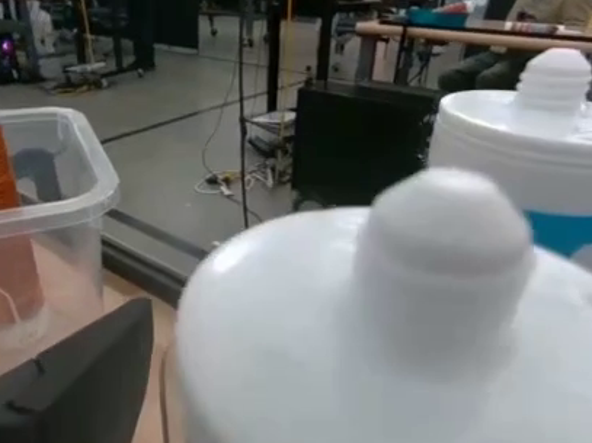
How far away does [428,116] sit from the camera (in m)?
2.166

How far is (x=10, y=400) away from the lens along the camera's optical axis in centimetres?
5.6

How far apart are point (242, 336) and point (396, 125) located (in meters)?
2.165

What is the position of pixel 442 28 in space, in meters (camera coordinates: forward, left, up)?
(2.219, -0.647, 0.863)

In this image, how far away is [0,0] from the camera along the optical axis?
4.308m

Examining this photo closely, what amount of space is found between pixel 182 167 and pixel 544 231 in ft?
9.041

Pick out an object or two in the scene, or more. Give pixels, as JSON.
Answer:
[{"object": "blue-white tube", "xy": [416, 353]}]

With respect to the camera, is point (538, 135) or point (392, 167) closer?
point (538, 135)

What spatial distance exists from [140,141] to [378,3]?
1.689 m

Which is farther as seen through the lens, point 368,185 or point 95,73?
point 95,73

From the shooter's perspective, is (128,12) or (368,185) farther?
(128,12)

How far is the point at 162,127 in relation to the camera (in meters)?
3.355

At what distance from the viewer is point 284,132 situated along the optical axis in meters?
2.874

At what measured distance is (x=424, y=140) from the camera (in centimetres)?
219.4

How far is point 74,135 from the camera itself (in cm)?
30.4

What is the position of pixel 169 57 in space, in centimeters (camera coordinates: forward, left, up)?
(539.2, 147.8, 191.0)

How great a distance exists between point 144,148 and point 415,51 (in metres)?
1.693

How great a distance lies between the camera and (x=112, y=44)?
4566 millimetres
